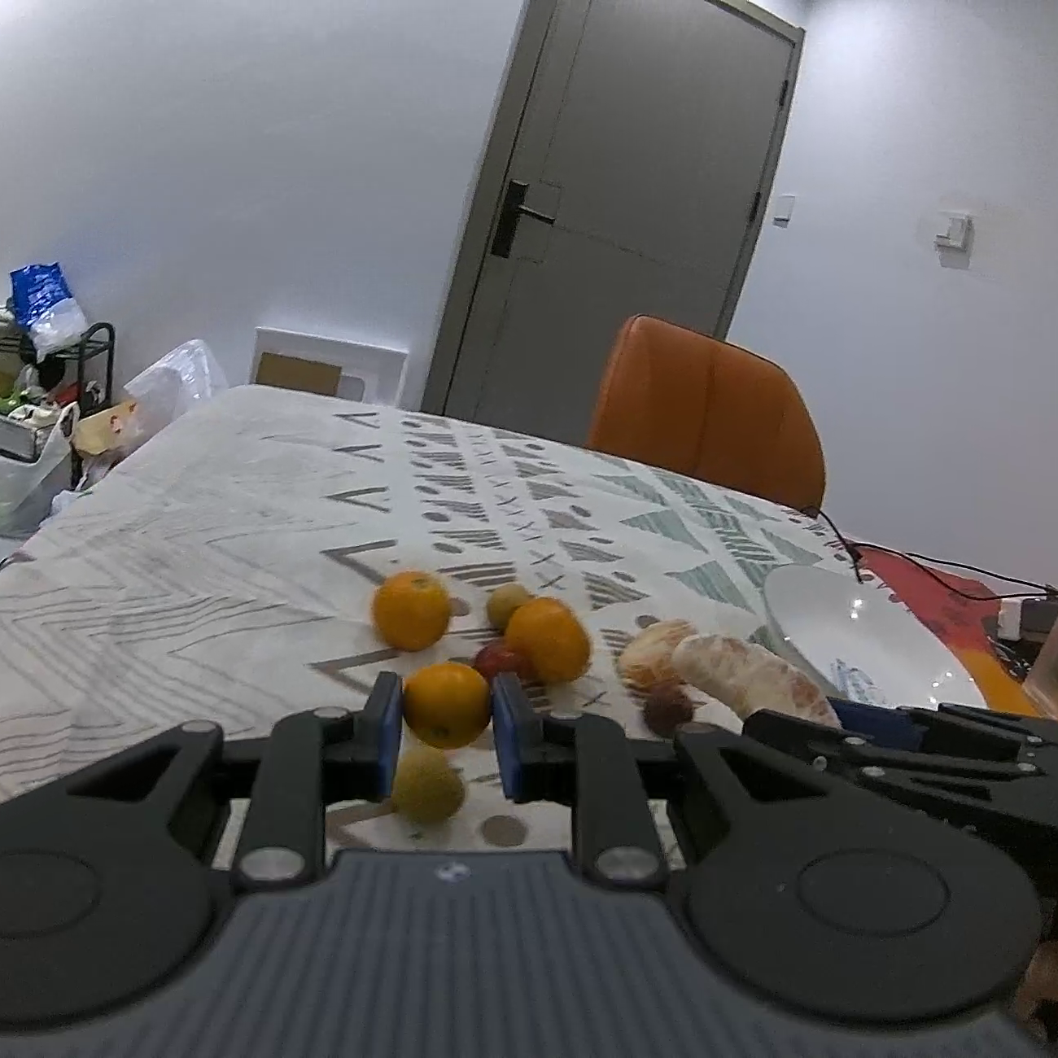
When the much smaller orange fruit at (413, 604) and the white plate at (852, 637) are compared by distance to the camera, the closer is the much smaller orange fruit.
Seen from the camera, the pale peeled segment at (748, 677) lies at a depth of twenty-one centimetres.
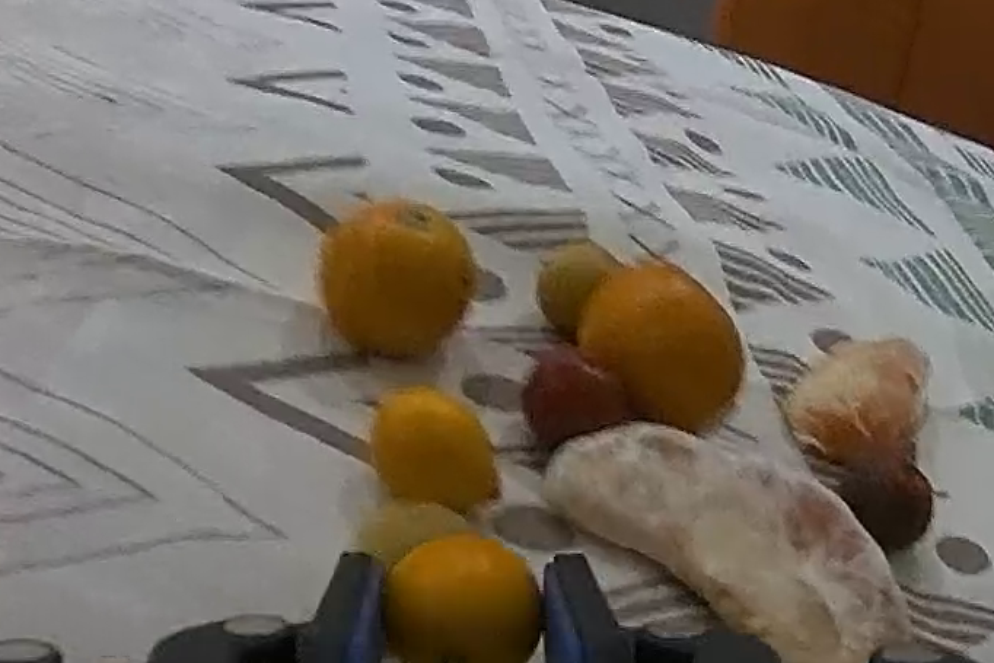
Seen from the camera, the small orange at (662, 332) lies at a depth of twenty-five centimetres.
